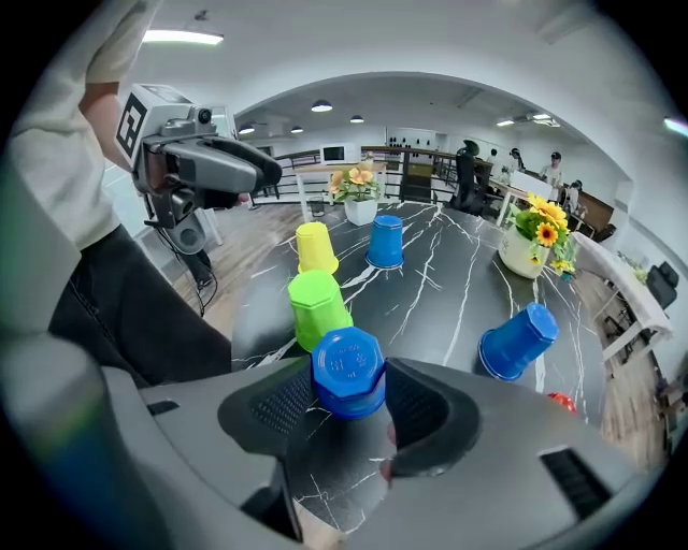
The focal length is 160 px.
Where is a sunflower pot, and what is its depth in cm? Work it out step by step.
Position in the image: (361, 213)
Edges: (345, 211), (376, 211)
Size in pixels = 376 - 345 = 31 px
Real size ≈ 8.4 cm
Distance from the camera = focal length * real size / size in pixels = 160 * 8.4 / 31 = 43.4 cm
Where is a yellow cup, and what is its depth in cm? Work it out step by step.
Position in the image: (314, 245)
Edges: (298, 249), (331, 247)
Size in pixels = sqrt((331 - 298)^2 + (249 - 247)^2) = 33 px
Real size ≈ 5.4 cm
Distance from the camera = focal length * real size / size in pixels = 160 * 5.4 / 33 = 26.2 cm
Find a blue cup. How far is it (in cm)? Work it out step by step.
Position in the image: (383, 255)
Edges: (371, 241), (401, 241)
Size in pixels = 401 - 371 = 30 px
Real size ≈ 5.2 cm
Distance from the camera = focal length * real size / size in pixels = 160 * 5.2 / 30 = 27.7 cm
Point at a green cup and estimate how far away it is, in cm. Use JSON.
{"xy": [318, 308], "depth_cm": 13.8}
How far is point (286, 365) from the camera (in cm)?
8.9
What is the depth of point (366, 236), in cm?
37.8
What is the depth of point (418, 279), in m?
0.263
